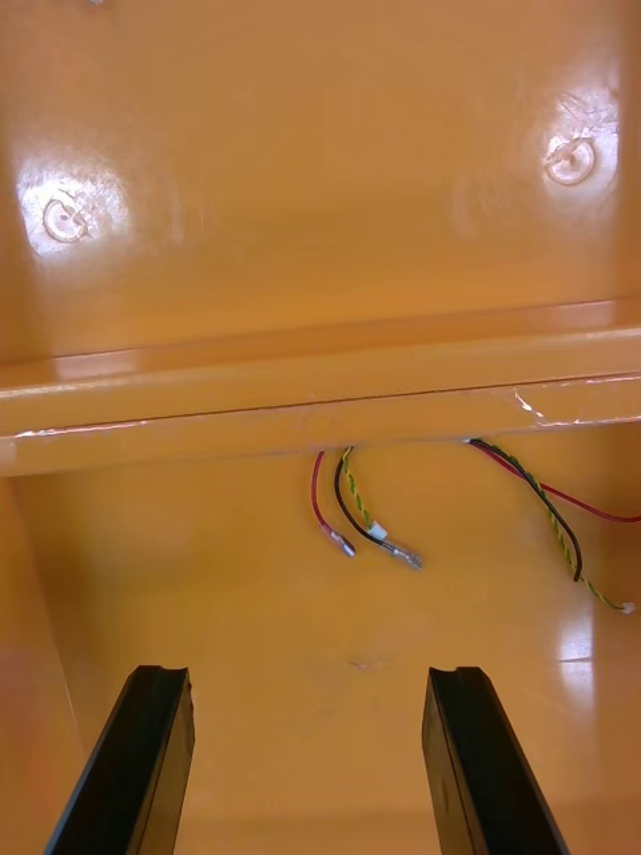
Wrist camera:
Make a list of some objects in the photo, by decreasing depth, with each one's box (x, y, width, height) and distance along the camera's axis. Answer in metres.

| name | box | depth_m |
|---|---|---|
| yellow green twisted wire | [491, 446, 139, 167] | 0.246 |
| yellow green twisted wire | [343, 446, 31, 83] | 0.243 |
| black wire | [469, 438, 113, 143] | 0.235 |

